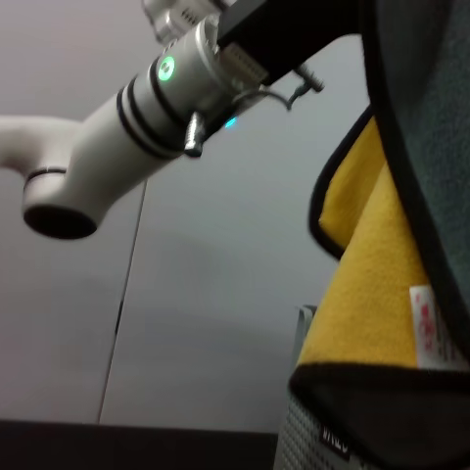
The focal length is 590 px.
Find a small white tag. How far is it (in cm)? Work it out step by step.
Location: (437, 352)
Opposite edges: (410, 297), (445, 369)
Size in pixels = sqrt((445 - 410)^2 + (369 - 297)^2) = 80 px
True size ≈ 2.6 cm
Distance = focal length * true size / size in pixels = 590 * 2.6 / 80 = 19.2 cm
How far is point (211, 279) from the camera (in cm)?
72.8
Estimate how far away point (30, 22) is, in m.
0.635
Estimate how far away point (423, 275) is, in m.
0.203
